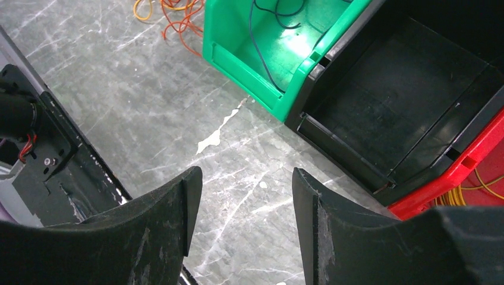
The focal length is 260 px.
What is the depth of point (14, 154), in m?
0.37
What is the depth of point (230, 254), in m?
0.28
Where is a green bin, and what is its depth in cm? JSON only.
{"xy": [293, 47], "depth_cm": 29.3}
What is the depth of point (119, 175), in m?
0.34
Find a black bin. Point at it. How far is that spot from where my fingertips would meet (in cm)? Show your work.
Where the fingertips would meet: at (246, 173), depth ~ 14.9 cm
Black bin: at (399, 99), depth ~ 25.8 cm
Ahead = object depth - fingertip depth = 25.8 - 14.9 = 10.9 cm
Right of the fingertips ~ 15.0 cm
Down from the fingertips ~ -6.1 cm
Straight-line distance = sqrt(ahead**2 + right**2 + down**2) = sqrt(10.9**2 + 15.0**2 + (-6.1)**2) = 19.5 cm
